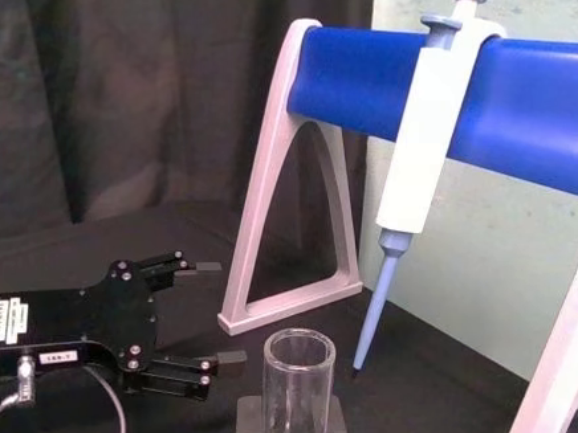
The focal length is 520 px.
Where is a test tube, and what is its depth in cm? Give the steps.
Pixel: (297, 354)
Endpoints: (264, 422), (326, 424)
Apparent size = √((326 − 264)² + (424 − 422)²) = 62 px
Physical size ≈ 1.7 cm
Distance = focal length × physical size ÷ apparent size = 520 × 1.7 ÷ 62 = 14.3 cm
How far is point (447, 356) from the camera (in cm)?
47.4
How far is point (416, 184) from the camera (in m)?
0.298
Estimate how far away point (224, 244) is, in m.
0.673
